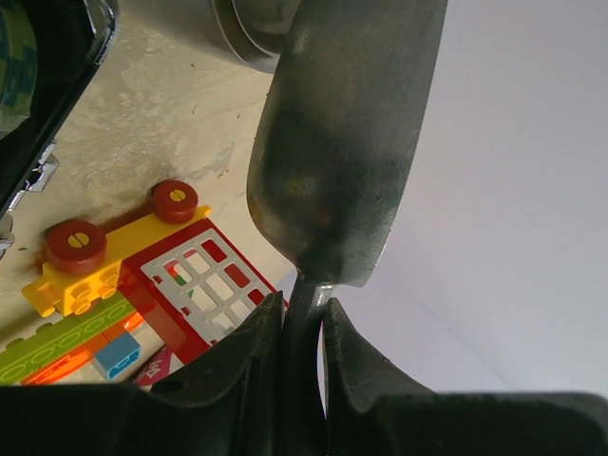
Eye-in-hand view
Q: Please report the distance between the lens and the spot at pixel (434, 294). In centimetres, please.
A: The spot at pixel (434, 294) sits 93.7 cm from the camera.
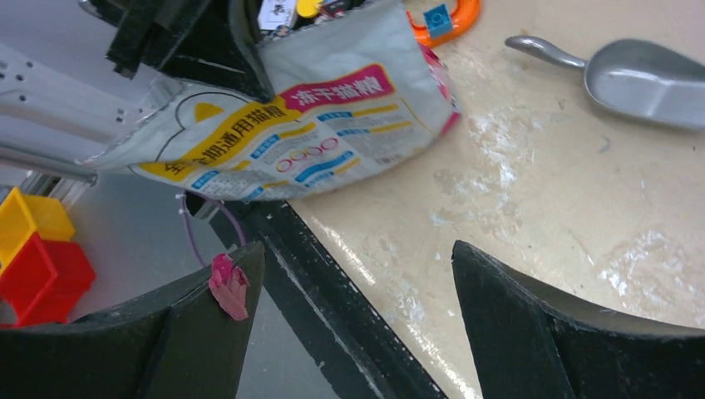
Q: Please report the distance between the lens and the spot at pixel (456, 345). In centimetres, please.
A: The spot at pixel (456, 345) sits 43.1 cm from the camera.
